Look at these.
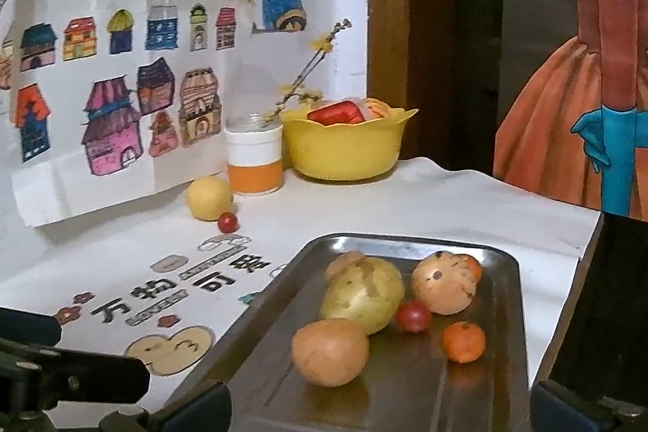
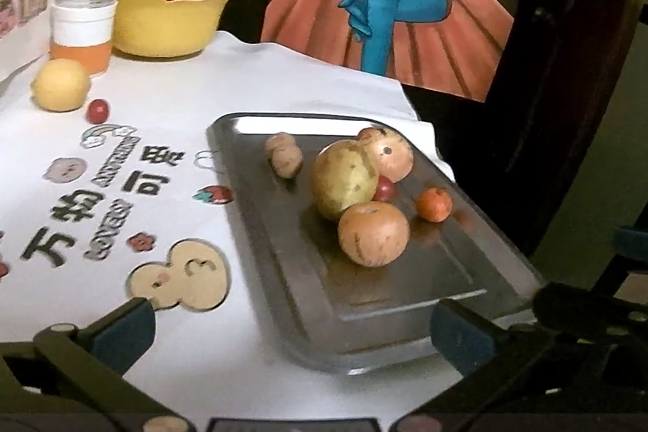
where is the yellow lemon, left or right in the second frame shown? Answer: left
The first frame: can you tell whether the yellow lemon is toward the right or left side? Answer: left
